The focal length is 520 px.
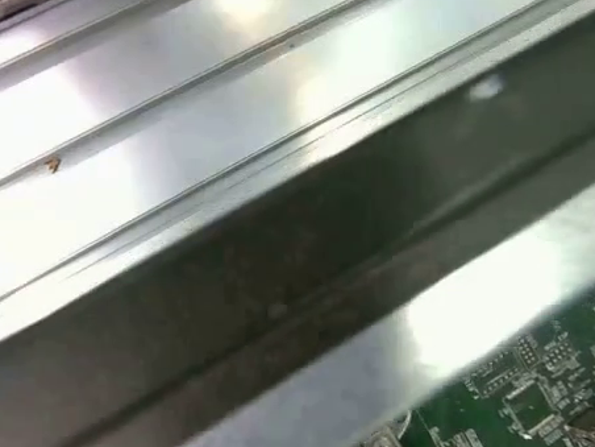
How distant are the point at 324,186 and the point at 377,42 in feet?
0.219

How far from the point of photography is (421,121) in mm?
208

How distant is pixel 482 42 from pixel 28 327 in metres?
0.207

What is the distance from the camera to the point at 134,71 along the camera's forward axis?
0.208 metres

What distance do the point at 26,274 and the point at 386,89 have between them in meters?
0.154

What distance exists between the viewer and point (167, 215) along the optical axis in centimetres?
19.5

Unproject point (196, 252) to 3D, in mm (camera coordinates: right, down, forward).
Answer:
(-37, 11, 189)

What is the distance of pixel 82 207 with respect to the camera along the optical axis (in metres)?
0.193

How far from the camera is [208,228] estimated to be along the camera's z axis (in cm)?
19.0

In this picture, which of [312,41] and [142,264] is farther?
[312,41]

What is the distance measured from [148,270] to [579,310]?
0.167 m

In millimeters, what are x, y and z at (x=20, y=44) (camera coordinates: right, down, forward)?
(-109, -71, 205)

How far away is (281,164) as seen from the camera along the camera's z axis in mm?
201

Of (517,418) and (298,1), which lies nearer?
(517,418)

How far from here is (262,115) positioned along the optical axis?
0.208 m

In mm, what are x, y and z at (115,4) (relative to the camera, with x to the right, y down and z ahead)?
(-74, -89, 213)

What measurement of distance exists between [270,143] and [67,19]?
9.6cm

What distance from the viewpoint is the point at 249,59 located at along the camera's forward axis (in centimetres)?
21.3

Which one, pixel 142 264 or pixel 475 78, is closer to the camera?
pixel 142 264

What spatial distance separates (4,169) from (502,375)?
0.666 feet

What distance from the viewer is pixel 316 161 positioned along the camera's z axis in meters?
0.201
